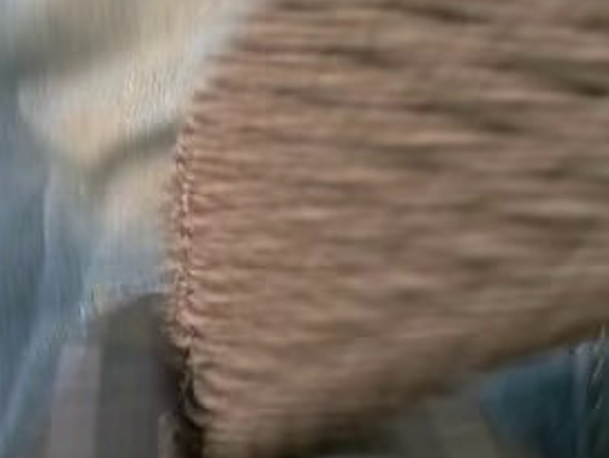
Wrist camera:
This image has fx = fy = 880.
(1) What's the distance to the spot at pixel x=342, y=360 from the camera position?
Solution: 2.5 in.
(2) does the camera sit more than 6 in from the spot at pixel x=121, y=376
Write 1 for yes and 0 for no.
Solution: 0
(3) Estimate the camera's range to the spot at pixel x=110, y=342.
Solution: 2.8 in.
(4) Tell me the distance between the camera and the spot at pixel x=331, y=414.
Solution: 2.6 in.
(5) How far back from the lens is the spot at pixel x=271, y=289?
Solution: 2.5 in.
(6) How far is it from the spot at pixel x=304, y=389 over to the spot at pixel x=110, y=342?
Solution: 0.7 in.
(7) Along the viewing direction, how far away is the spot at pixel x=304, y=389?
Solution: 2.5 in.
